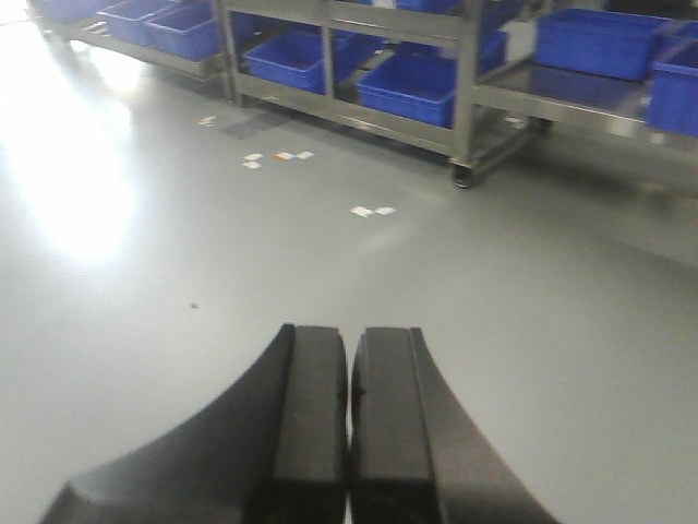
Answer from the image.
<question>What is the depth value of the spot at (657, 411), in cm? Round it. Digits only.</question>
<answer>116</answer>
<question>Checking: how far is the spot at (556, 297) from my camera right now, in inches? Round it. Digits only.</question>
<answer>59</answer>
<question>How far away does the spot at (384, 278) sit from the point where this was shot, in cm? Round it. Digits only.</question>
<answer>160</answer>
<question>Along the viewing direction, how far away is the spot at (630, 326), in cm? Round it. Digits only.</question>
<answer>138</answer>
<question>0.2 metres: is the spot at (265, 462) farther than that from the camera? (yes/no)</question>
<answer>no</answer>
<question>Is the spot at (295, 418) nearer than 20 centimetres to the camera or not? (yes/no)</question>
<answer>yes</answer>
